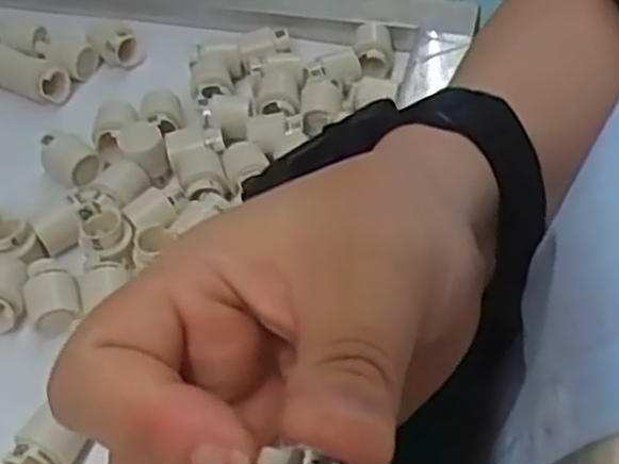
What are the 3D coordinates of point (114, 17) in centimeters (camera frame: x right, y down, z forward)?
(-11.0, -12.2, 47.1)

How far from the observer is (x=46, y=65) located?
1.377ft

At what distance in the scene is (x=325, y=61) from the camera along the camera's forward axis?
1.344ft

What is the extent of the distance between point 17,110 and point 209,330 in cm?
29.5

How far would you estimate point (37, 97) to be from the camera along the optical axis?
0.426 m

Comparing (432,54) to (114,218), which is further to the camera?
(432,54)

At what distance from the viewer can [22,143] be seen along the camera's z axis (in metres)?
0.427

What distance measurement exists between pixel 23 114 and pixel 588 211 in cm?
31.5

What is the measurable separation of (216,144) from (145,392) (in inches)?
9.48

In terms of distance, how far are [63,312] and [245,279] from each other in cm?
16.8

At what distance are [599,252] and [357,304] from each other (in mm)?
72

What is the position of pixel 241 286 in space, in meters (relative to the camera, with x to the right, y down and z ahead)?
(-0.015, 0.012, 0.179)

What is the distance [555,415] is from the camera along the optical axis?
0.200 metres

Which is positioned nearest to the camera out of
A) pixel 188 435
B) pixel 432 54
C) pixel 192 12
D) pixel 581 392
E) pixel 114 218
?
pixel 188 435

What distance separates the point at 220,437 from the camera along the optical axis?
0.144 meters

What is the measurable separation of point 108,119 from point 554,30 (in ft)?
0.678

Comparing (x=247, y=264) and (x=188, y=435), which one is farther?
(x=247, y=264)

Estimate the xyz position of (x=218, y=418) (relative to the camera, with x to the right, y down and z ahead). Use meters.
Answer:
(-0.016, 0.033, 0.146)

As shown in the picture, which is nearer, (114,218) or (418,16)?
(114,218)

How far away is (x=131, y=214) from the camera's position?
13.82 inches

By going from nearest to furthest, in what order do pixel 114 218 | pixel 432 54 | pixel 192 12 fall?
pixel 114 218, pixel 432 54, pixel 192 12

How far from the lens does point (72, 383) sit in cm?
15.6

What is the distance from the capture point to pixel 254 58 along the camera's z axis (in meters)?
0.419
